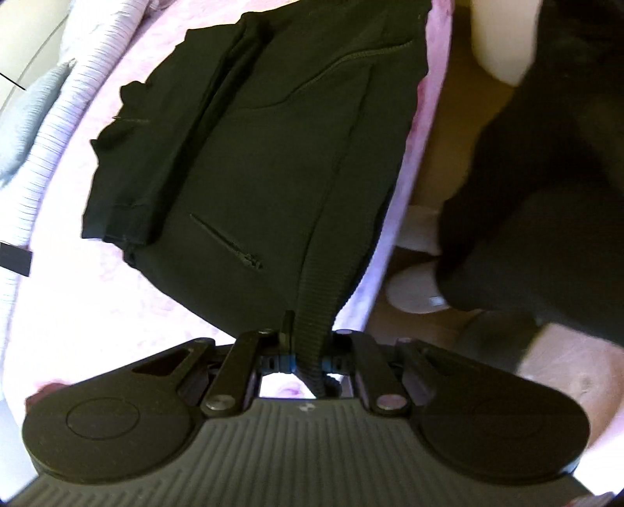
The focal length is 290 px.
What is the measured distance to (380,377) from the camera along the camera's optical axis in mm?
75

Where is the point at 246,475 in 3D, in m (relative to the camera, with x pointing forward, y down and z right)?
(0.043, 0.041, -0.012)

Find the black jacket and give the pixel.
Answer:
(254, 155)

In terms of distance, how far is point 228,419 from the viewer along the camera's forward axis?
0.060 m

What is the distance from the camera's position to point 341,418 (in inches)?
2.38

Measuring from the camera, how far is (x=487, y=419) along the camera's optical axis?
5.2 cm

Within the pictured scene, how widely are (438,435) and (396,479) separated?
1.5 centimetres

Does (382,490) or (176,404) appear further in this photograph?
(176,404)

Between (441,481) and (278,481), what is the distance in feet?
0.102

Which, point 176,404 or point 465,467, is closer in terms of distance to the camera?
point 465,467

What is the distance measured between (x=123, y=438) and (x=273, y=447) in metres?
0.035

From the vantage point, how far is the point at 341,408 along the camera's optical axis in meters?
0.064

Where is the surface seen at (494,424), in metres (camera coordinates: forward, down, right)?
(0.050, 0.038, 0.042)

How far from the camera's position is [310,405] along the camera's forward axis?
2.52 inches

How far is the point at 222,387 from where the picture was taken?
0.070m

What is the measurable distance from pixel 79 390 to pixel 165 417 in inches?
1.13

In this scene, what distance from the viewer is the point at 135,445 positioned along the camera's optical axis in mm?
45
